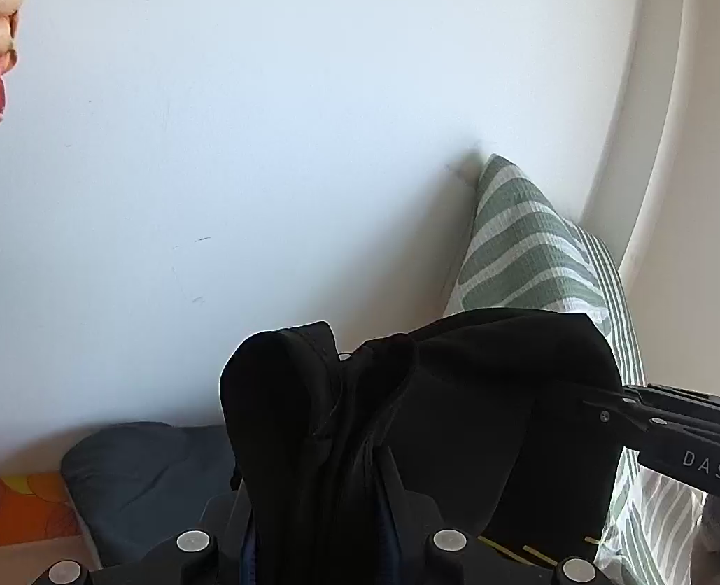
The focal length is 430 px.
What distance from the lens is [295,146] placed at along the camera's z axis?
14.03 inches

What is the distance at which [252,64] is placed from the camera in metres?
0.297

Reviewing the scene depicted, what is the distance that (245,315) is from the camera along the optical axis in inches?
15.41

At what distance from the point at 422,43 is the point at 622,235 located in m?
0.730

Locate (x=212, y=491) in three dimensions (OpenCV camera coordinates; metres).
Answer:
(-0.114, 0.153, 0.295)

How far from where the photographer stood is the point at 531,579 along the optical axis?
0.212 feet

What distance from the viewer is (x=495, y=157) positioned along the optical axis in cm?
53.3

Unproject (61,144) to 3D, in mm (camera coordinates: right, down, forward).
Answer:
(-194, -107, 225)

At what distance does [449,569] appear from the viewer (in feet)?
0.218

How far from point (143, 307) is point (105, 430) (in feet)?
0.374

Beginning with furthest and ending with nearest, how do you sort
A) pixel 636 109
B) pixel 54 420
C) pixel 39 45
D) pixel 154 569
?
pixel 636 109
pixel 54 420
pixel 39 45
pixel 154 569

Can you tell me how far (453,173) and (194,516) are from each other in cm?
46.1

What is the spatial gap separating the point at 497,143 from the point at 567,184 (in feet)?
1.008

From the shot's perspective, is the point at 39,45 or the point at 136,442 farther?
the point at 136,442

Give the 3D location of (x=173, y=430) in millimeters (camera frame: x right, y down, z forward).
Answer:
(-164, 120, 342)

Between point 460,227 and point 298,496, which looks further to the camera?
point 460,227

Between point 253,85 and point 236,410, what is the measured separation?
0.946ft

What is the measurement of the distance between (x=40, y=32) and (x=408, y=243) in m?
0.428

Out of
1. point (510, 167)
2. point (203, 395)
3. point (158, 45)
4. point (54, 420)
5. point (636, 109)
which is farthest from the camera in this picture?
point (636, 109)

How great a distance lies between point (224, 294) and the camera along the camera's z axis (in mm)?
368

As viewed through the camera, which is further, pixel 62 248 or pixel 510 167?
pixel 510 167

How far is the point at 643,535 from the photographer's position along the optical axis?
1.736 feet

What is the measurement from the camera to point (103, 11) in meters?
0.203
